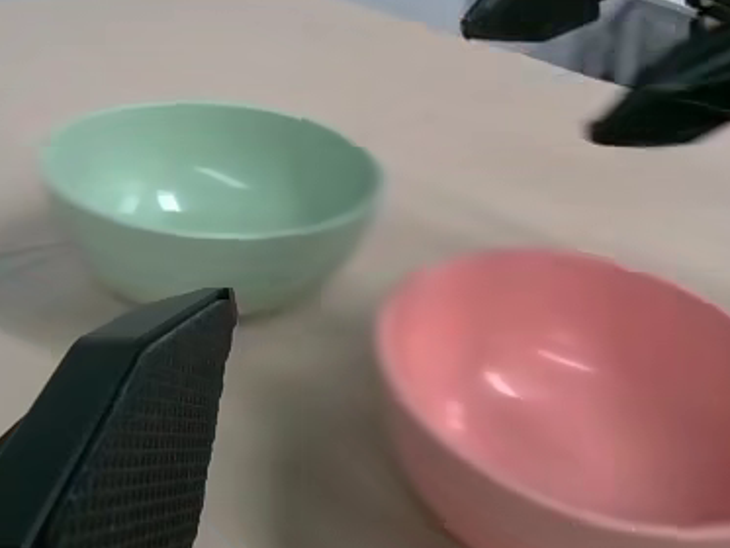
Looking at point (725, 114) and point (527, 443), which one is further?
point (527, 443)

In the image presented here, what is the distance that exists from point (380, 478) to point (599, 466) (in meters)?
0.073

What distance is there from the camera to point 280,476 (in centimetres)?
25.0

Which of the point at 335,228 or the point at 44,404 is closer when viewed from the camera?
the point at 44,404

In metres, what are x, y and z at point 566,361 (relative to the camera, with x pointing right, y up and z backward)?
(0.078, -0.034, -0.294)

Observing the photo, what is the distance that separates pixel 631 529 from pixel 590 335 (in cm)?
12.4

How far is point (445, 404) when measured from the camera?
0.875ft

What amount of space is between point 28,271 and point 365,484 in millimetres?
183

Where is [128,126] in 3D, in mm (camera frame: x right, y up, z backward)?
(-108, 68, -361)

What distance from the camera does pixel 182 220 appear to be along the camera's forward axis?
364mm

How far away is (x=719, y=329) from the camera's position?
255 millimetres

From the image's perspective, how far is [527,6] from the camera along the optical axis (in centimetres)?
24.3

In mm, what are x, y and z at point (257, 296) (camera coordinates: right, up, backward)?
(-41, -9, -303)

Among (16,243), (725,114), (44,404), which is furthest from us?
(16,243)

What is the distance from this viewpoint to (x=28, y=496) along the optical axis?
0.062 metres

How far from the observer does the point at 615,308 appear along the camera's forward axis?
0.283m

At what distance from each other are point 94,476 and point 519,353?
242mm

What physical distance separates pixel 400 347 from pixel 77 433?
19.0 cm

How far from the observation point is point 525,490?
0.595 feet

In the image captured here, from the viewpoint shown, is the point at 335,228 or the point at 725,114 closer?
the point at 725,114

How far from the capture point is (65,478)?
0.063m

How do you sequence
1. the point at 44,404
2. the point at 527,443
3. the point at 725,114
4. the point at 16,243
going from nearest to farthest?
1. the point at 44,404
2. the point at 725,114
3. the point at 527,443
4. the point at 16,243

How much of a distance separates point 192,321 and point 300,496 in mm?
168
